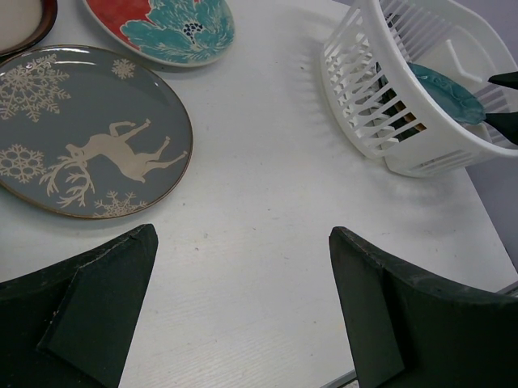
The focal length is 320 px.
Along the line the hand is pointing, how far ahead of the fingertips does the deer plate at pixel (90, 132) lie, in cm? It's 19.3 cm.
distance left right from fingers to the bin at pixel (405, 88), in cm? It's 20.8 cm right.
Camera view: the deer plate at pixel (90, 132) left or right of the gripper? Left.
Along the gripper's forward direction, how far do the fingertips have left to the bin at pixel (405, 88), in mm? It's 300 mm.
